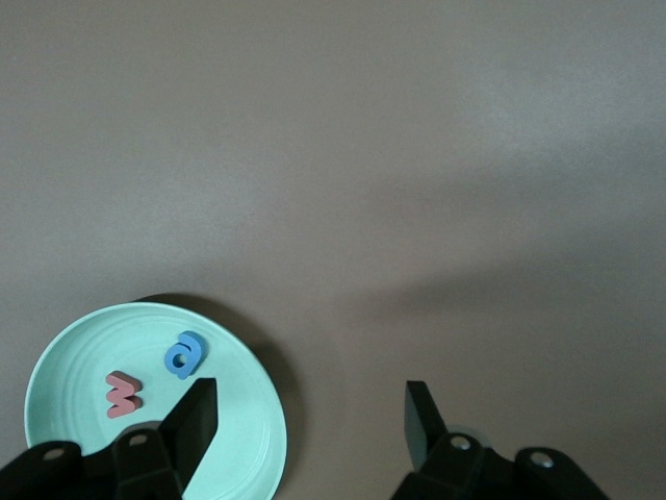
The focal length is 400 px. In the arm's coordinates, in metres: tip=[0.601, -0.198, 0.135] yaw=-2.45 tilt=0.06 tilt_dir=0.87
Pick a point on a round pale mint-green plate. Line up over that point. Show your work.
Round pale mint-green plate: at (62, 365)
Where the gripper would land: (333, 318)
Offset right in the image ≈ -0.208 m
Offset up in the image ≈ -0.034 m
Image right, in the arm's axes = (cos(yaw), sin(yaw)) = (cos(-2.45), sin(-2.45)) = (-0.770, -0.638)
Image up, in the arm's axes = (-sin(yaw), cos(yaw)) = (0.638, -0.770)
Move = offset right × image right + offset up × image up = -0.208 × (-0.770, -0.638) + (-0.034) × (0.638, -0.770) = (0.138, 0.159) m
Target = tip + move = (0.601, -0.198) + (0.138, 0.159) = (0.739, -0.039) m
Distance to move = √(0.138² + 0.159²) = 0.211 m
Lined up to begin with (within 0.02 m)? 0.211 ≥ 0.02, so no
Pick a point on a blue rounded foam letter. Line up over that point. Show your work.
Blue rounded foam letter: at (185, 354)
Where the gripper would land: (333, 318)
Offset right in the image ≈ -0.110 m
Offset up in the image ≈ -0.025 m
Image right, in the arm's axes = (cos(yaw), sin(yaw)) = (cos(-2.45), sin(-2.45)) = (-0.770, -0.638)
Image up, in the arm's axes = (-sin(yaw), cos(yaw)) = (0.638, -0.770)
Move = offset right × image right + offset up × image up = -0.110 × (-0.770, -0.638) + (-0.025) × (0.638, -0.770) = (0.069, 0.089) m
Target = tip + move = (0.601, -0.198) + (0.069, 0.089) = (0.670, -0.109) m
Distance to move = √(0.069² + 0.089²) = 0.113 m
Lined up to begin with (within 0.02 m)? 0.113 ≥ 0.02, so no
